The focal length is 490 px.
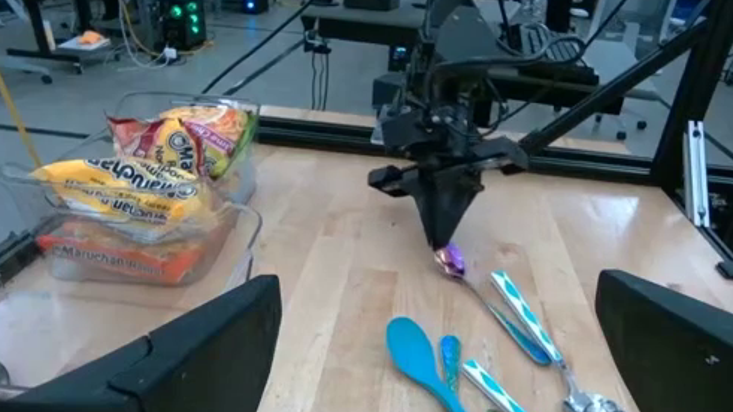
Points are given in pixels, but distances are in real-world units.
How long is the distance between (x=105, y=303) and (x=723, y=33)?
759 millimetres

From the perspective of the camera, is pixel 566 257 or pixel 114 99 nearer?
pixel 566 257

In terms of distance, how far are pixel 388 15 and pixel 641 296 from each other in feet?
3.523

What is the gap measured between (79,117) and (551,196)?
10.401ft

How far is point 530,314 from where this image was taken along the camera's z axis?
427 millimetres

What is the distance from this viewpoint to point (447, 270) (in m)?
0.485

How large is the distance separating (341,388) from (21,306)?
0.283 m

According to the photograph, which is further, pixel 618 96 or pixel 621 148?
pixel 621 148

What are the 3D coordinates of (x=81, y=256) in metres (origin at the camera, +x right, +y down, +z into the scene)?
(-0.252, 0.044, 0.438)

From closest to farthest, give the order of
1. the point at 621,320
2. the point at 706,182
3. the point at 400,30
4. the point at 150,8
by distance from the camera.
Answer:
the point at 621,320, the point at 706,182, the point at 400,30, the point at 150,8

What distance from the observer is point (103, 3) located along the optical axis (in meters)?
4.130

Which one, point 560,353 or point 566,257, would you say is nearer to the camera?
point 560,353

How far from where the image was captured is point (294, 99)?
11.013 feet

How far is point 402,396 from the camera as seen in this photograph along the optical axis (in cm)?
35.6

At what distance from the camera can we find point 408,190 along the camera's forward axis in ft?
1.708

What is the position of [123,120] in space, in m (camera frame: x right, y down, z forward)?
(-0.246, -0.087, 0.499)

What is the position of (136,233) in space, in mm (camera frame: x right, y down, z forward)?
(-195, 24, 419)

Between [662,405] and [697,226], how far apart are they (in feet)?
2.076

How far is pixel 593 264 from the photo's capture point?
512 millimetres

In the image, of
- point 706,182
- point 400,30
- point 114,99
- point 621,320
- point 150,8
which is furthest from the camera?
point 150,8

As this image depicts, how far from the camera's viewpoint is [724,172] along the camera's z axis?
706 mm

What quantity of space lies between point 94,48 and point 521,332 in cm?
428.1

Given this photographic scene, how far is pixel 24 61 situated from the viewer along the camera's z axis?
12.444ft
